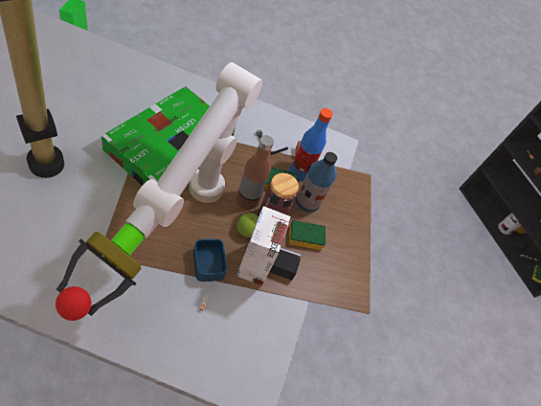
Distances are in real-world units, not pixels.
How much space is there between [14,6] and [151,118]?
56.9 cm

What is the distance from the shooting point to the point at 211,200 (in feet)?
4.02

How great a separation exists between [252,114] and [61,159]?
0.55m

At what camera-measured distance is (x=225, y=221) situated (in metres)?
1.22

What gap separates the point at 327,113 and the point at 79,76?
2.347 feet

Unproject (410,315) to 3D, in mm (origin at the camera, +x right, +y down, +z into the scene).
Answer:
(631, 509, 2220)

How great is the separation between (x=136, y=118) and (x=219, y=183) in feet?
0.91

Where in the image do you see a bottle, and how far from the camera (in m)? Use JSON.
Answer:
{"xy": [255, 175], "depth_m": 1.139}

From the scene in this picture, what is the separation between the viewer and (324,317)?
211.7cm

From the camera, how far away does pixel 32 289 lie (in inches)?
39.91

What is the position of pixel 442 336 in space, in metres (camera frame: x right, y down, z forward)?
(0.770, 0.597, 2.198)

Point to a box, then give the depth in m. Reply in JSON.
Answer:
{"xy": [263, 245], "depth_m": 1.008}

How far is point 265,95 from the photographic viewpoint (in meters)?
2.81

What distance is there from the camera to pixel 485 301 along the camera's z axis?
235.9 cm

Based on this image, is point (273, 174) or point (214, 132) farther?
point (273, 174)

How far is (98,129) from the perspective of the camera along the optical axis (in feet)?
4.23

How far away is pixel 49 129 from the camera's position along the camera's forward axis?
3.506 ft
